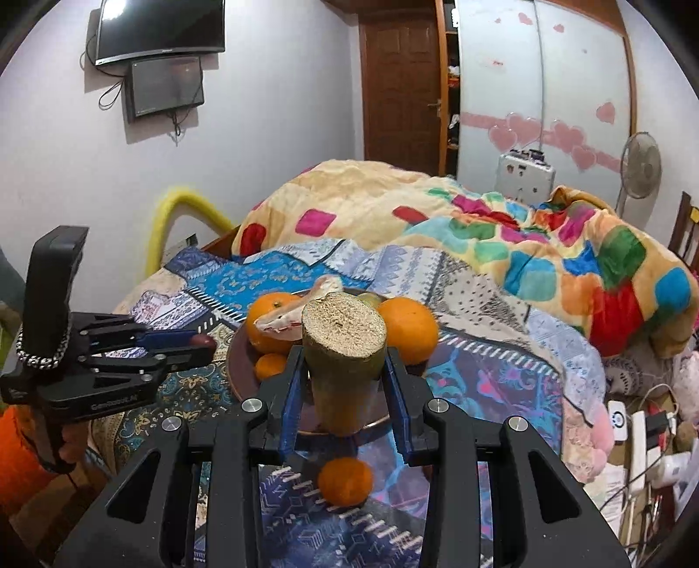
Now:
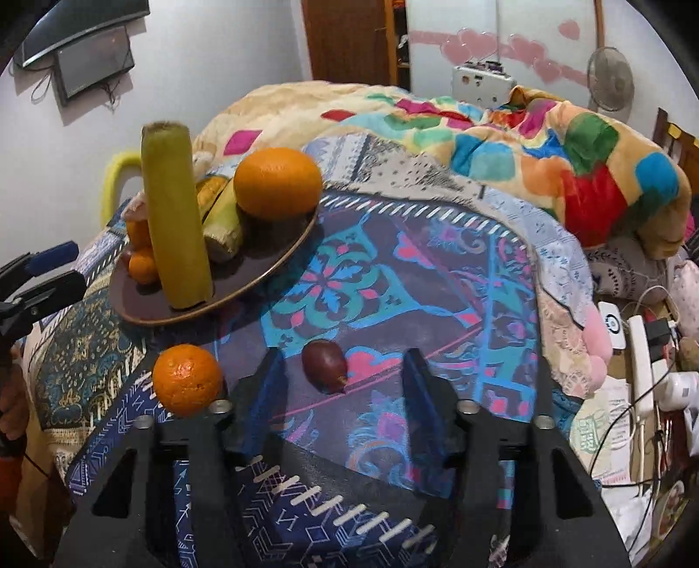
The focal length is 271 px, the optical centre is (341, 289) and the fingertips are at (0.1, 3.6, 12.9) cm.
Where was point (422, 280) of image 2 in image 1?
[495, 411]
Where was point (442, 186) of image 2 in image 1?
[504, 320]
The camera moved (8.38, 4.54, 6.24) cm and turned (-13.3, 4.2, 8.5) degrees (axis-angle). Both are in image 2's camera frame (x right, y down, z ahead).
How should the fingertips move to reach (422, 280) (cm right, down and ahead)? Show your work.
In image 1: (495, 411)
Lens distortion: too large to triangulate
Depth by eye ≈ 16.0 cm
Right of the camera = (x - centre x) × depth / focal length = (422 - 341) × 16.0 / 271 = 4.8 cm
Down from the camera = (y - centre y) × depth / focal length = (280 - 289) × 16.0 / 271 = -0.5 cm
From the fingertips = (right, down, depth) - fingertips = (4.8, -0.5, 16.0) - (0.1, 3.6, 12.9) = (4.7, -4.1, 3.1) cm
Between the fingers? no
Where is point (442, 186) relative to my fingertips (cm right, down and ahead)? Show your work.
In image 1: (504, 320)
Lens distortion: too large to triangulate
Depth by eye ≈ 27.0 cm
Right of the camera ≈ 11.2 cm
Down from the camera ≈ -11.5 cm
From the fingertips = (right, down, depth) - fingertips = (11.2, -11.5, 27.0) - (0.1, 3.6, 12.9) = (11.1, -15.1, 14.1) cm
Between the fingers? no
